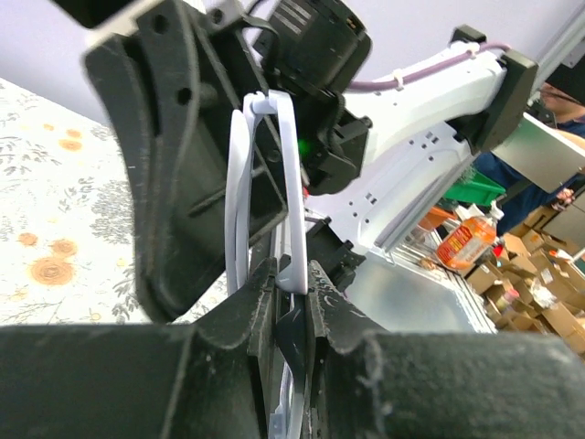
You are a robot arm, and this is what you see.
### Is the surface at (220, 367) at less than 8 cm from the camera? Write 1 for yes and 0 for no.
1

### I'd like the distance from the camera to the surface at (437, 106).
34.0 cm

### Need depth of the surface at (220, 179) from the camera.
14.7 cm

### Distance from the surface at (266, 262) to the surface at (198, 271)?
3.1 cm

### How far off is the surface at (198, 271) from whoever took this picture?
11.6 cm

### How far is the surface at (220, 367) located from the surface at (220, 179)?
11.0 cm

